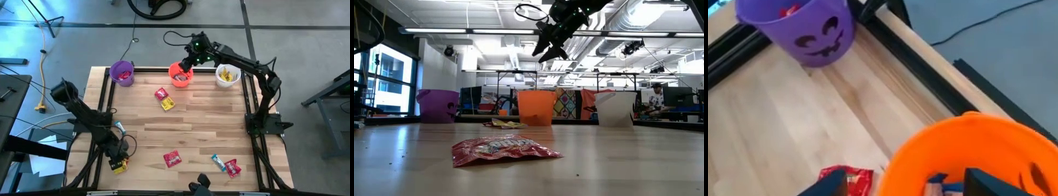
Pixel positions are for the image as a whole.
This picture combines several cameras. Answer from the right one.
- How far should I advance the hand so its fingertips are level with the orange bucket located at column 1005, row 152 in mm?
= 147
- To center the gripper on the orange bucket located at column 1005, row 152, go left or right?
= right
